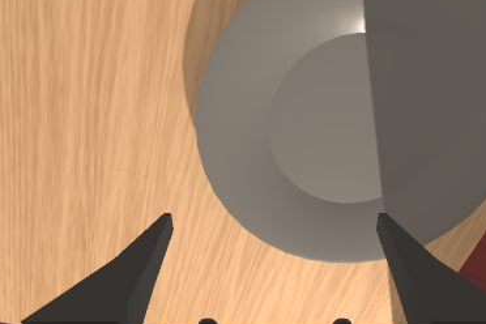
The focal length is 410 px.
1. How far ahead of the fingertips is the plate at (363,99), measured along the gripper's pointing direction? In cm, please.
around 6.0 centimeters
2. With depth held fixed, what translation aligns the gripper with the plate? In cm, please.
4.5 centimeters right; 3.3 centimeters up
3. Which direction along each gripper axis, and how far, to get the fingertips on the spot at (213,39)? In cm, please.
2.9 centimeters left; 6.1 centimeters up; 6.3 centimeters forward
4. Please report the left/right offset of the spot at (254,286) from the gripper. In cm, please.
1.3 centimeters left
